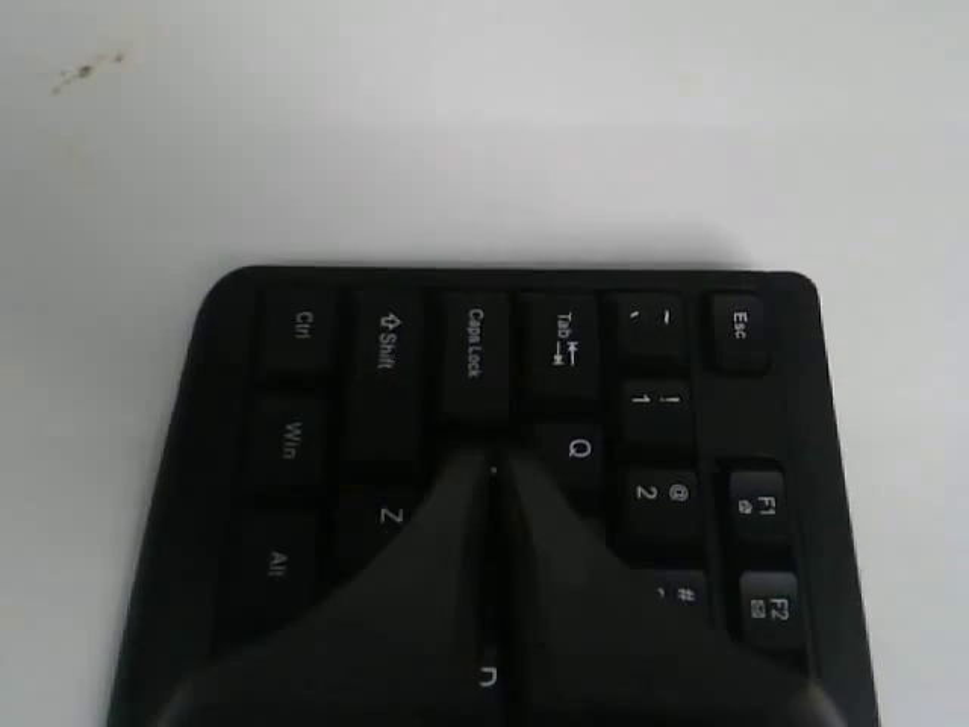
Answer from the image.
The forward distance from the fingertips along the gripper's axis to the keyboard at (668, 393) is 4.2 centimeters.
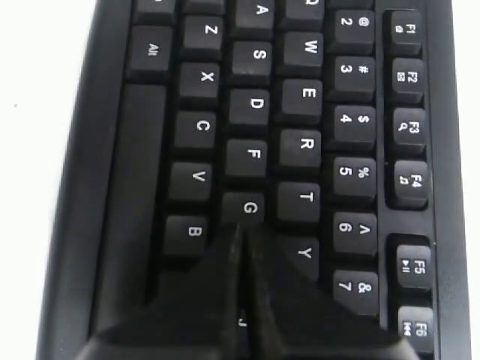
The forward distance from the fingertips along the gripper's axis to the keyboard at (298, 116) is 3.1 centimeters.
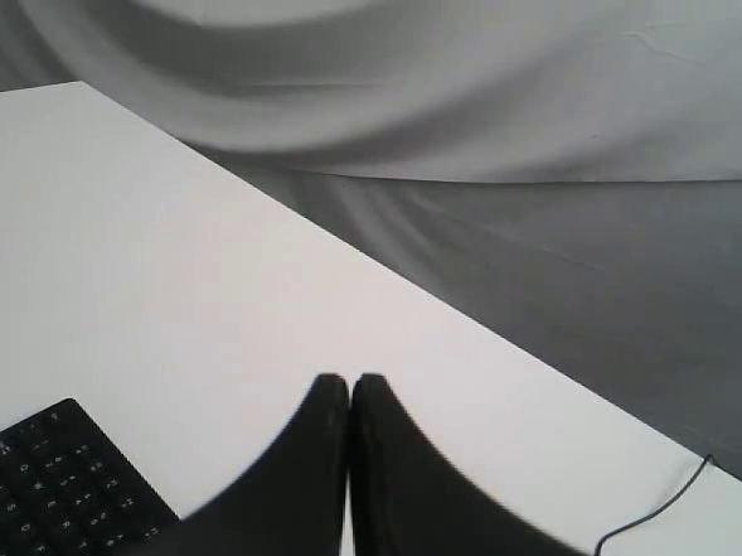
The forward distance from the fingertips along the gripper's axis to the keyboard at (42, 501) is 23.6 centimeters.
